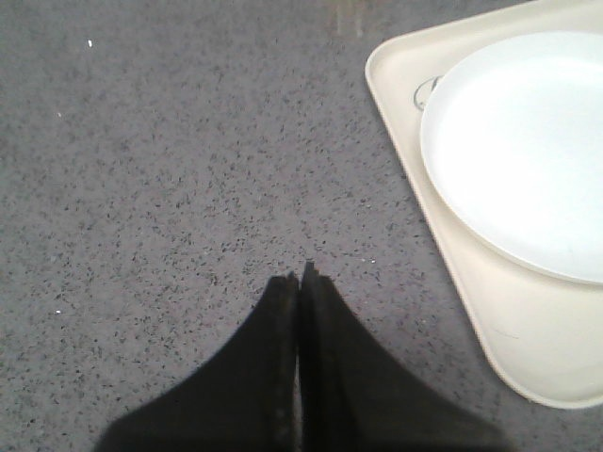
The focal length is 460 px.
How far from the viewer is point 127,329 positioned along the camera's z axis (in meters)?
0.266

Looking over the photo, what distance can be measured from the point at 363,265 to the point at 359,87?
15.0 centimetres

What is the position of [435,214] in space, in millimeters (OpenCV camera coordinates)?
(80, 5, 279)

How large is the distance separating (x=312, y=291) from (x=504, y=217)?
20.1 cm

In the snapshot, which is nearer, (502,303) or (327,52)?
(502,303)

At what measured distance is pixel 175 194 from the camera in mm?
316

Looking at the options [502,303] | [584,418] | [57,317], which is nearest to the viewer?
[584,418]

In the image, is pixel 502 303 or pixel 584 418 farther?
pixel 502 303

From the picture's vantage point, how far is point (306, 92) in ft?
1.172

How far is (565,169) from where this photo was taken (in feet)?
0.946

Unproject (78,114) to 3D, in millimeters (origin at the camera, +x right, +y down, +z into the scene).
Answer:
(-179, -73, 373)

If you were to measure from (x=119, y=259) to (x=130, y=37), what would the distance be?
0.755 feet

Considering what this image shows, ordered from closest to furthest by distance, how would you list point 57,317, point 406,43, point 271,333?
point 271,333 → point 57,317 → point 406,43

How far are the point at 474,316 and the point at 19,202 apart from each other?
30.7 cm

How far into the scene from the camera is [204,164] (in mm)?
329

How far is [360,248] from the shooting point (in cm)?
27.8

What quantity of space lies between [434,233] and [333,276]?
0.063m

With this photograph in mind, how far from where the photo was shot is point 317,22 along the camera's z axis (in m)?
0.402

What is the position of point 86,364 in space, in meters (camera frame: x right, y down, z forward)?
(-0.120, 0.088, 0.258)

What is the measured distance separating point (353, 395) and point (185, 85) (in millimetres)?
350

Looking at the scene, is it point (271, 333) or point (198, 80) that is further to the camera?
point (198, 80)

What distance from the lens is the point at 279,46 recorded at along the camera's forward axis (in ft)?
1.282

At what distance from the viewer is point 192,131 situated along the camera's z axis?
348 mm
